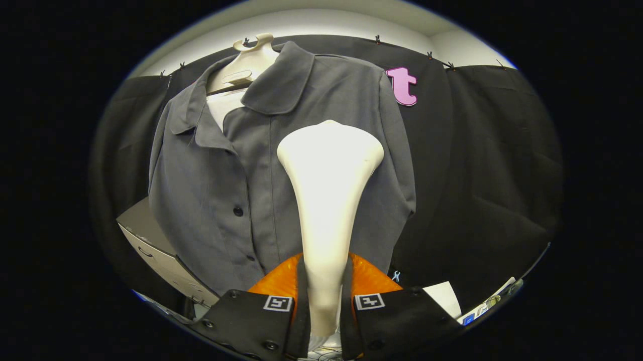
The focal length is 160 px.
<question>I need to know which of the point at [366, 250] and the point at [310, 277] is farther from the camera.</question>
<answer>The point at [366, 250]</answer>
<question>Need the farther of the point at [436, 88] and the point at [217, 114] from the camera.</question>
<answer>The point at [436, 88]</answer>
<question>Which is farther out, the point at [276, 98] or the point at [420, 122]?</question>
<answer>The point at [420, 122]</answer>
